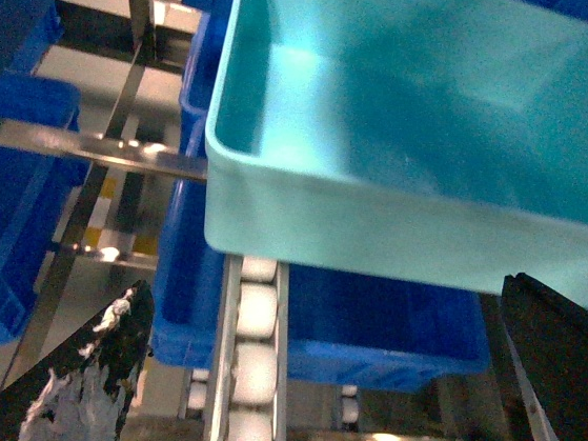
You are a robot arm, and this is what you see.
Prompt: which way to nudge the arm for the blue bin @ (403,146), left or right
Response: Right.

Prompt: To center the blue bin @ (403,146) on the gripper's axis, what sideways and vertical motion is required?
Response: 86 millimetres to the right, then 77 millimetres down.

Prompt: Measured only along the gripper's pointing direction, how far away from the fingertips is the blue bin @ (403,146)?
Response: Approx. 259 millimetres.

